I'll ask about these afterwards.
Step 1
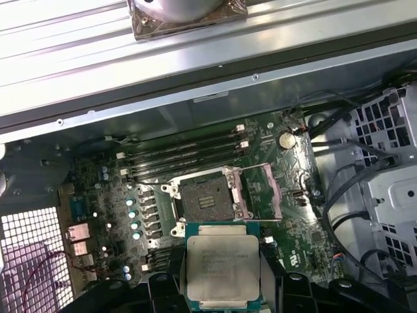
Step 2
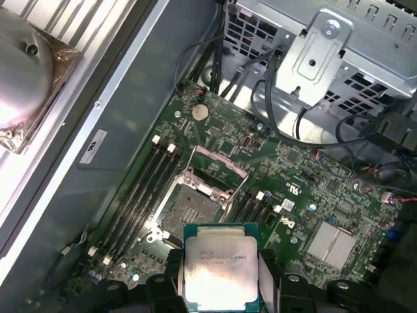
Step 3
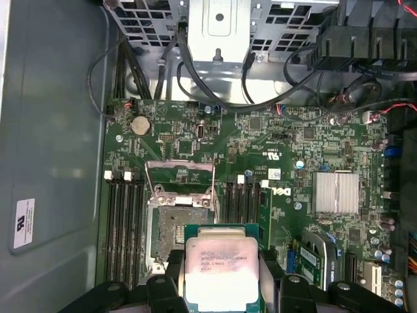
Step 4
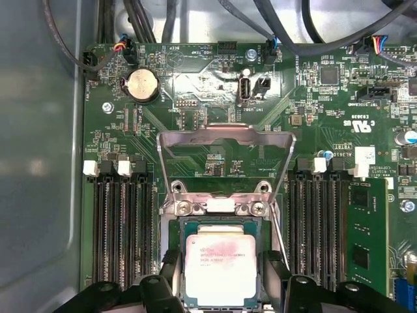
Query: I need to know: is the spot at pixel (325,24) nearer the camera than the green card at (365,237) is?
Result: No
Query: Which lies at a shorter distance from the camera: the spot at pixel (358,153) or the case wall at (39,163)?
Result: The case wall at (39,163)
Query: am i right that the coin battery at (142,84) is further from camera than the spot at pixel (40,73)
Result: Yes
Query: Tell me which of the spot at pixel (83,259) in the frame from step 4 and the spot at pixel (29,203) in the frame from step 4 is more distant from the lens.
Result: The spot at pixel (83,259) in the frame from step 4
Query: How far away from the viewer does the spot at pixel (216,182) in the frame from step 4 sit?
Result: 16.7 centimeters
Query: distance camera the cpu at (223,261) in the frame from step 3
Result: 15.2 centimeters
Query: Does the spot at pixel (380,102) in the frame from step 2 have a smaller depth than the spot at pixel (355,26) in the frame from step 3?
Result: No
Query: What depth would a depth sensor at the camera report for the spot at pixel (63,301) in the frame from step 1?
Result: 26.4 centimeters
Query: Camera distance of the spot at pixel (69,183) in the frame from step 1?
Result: 29.9 centimeters
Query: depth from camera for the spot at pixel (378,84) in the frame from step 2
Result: 24.2 centimeters
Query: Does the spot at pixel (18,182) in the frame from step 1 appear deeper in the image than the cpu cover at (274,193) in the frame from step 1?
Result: No
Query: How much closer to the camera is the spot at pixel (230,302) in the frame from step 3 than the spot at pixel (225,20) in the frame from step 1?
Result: 20.2 centimeters
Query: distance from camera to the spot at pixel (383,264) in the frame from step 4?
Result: 13.2 centimeters
